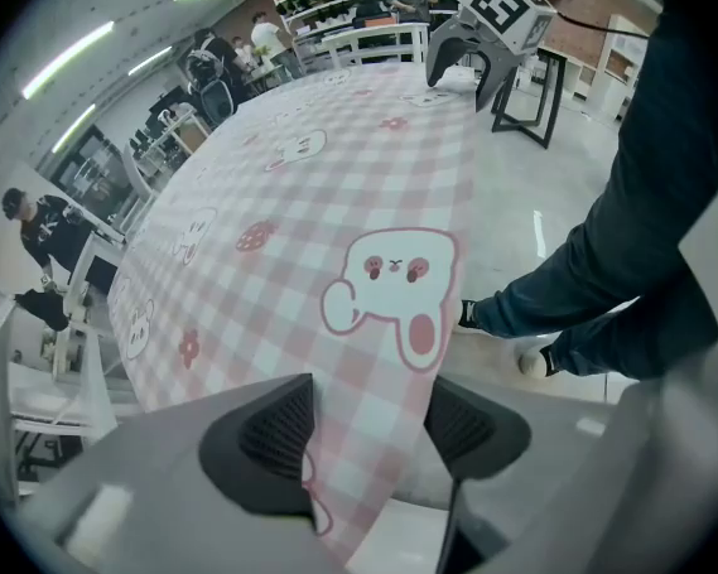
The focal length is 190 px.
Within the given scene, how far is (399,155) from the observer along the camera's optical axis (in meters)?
0.15

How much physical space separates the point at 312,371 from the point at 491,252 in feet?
3.03

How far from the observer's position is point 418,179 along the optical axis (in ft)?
0.39

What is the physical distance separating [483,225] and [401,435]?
99.6cm

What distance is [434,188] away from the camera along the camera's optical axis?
0.373 ft

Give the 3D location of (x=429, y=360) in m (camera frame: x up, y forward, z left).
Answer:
(-0.037, 0.090, -0.036)

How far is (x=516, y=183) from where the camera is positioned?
820mm

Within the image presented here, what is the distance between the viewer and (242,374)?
12.4 centimetres

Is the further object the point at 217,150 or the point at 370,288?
the point at 217,150

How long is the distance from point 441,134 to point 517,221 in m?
0.96

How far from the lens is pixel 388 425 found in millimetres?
84

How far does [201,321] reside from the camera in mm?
141

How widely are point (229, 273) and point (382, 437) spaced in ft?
0.56

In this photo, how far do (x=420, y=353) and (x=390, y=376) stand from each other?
0.02 meters

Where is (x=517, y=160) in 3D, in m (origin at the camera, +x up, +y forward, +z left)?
(0.822, 0.867, -1.044)

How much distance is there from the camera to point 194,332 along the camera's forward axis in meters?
0.14

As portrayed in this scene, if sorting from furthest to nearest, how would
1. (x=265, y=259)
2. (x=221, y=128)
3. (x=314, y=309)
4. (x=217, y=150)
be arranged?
(x=221, y=128) → (x=217, y=150) → (x=265, y=259) → (x=314, y=309)

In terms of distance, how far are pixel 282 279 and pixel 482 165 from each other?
1.34m

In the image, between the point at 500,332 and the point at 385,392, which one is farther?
the point at 500,332

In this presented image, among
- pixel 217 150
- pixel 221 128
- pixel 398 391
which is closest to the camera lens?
pixel 398 391

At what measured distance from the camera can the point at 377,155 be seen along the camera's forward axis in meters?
0.16

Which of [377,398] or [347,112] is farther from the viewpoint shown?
[347,112]

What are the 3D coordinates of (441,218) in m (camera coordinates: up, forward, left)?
(0.042, 0.107, -0.051)
